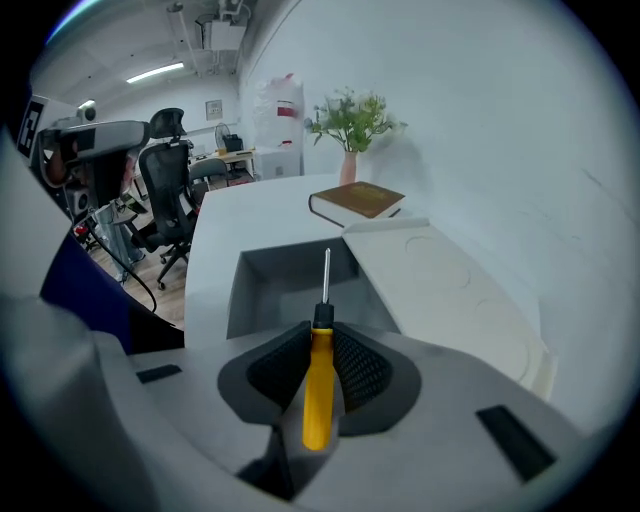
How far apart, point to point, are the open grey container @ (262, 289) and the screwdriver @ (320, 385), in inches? It comes to 4.9 inches.
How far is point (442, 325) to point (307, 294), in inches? That's roughly 5.6 inches.
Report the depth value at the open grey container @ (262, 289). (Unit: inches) I'd say 7.0 inches.
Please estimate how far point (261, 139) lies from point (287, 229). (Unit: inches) roughly 38.7 inches
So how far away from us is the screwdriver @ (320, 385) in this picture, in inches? Somewhere near 3.6 inches.
